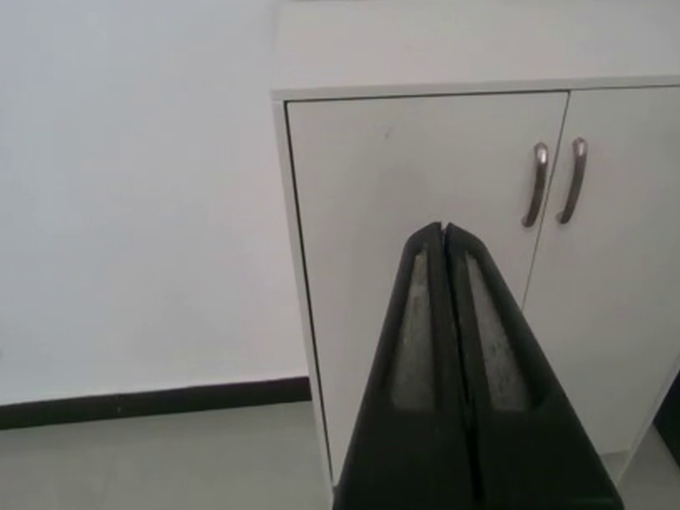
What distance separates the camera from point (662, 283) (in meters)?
0.686

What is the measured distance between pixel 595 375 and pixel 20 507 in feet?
3.385

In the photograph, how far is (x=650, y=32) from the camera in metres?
0.594

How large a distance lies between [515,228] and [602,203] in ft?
0.344

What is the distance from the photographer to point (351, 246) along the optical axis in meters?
0.600

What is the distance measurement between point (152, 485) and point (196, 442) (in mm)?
106

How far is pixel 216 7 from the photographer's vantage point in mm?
717

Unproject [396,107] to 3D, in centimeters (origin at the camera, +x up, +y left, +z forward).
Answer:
(13.7, -5.4, 50.7)

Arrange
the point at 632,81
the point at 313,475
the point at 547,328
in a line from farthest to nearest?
the point at 313,475 > the point at 547,328 > the point at 632,81

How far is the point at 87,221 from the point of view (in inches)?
34.97

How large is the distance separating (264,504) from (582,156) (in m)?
0.826

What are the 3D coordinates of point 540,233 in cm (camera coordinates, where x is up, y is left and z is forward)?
(2.6, -23.4, 61.3)

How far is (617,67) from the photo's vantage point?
51.2 centimetres

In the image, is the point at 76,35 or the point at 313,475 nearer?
the point at 76,35

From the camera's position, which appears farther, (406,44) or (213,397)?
(213,397)

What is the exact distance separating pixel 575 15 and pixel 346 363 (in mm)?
523

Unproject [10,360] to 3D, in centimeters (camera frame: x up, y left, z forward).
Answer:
(-19.2, 59.5, 105.2)

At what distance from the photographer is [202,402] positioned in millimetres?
1146

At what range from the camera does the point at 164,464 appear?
1076 mm

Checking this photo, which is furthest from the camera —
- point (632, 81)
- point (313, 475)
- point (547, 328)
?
point (313, 475)

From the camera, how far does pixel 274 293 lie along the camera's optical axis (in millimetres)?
1005

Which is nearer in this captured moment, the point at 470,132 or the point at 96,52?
the point at 470,132

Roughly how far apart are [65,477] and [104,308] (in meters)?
0.348
